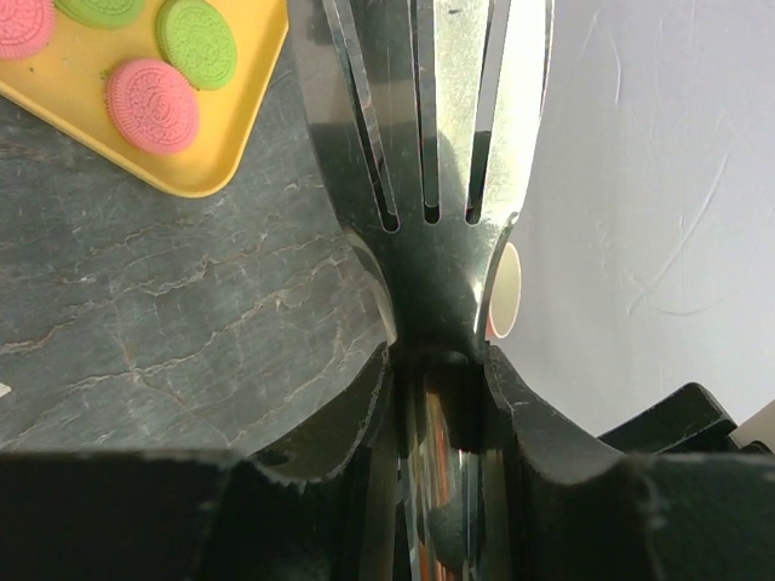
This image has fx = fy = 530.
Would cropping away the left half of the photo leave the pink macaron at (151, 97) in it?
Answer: no
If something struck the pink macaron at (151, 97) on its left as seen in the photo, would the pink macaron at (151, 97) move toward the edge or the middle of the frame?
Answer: the middle
